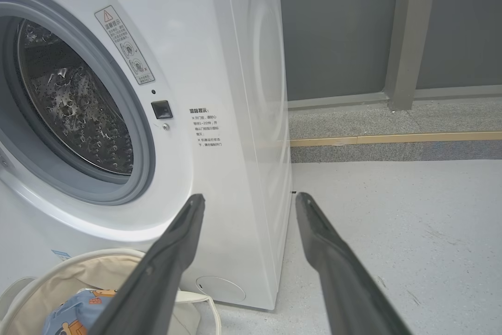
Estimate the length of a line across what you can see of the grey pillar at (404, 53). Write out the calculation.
True size ≈ 11.9 cm
Endpoints: (390, 52), (421, 56)
Size in pixels = √((421 − 390)² + (56 − 52)²) = 31 px
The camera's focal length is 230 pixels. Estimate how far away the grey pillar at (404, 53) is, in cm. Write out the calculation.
Depth = focal length × true size ÷ size in pixels = 230 × 11.9 ÷ 31 = 88.3 cm
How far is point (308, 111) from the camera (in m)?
1.125
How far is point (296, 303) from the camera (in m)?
0.527
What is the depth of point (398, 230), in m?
0.652
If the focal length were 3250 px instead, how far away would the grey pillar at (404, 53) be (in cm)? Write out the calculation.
Depth = focal length × true size ÷ size in pixels = 3250 × 11.9 ÷ 31 = 1247.6 cm
